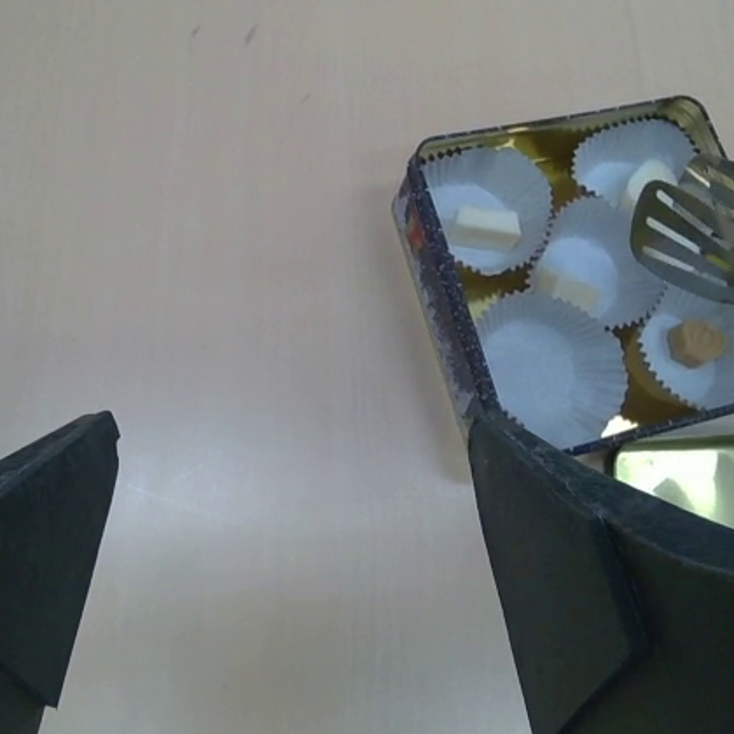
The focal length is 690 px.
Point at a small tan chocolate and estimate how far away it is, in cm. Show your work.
Position in the image: (696, 343)
Edges: (671, 354), (719, 330)
Size in pixels = sqrt((719 - 671)^2 + (354 - 330)^2) = 54 px
Real size: about 3.0 cm
Depth = focal length * real size / size in pixels = 690 * 3.0 / 54 = 38.3 cm
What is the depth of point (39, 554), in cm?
11.0
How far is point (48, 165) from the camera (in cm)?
37.8
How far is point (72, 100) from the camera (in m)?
0.390
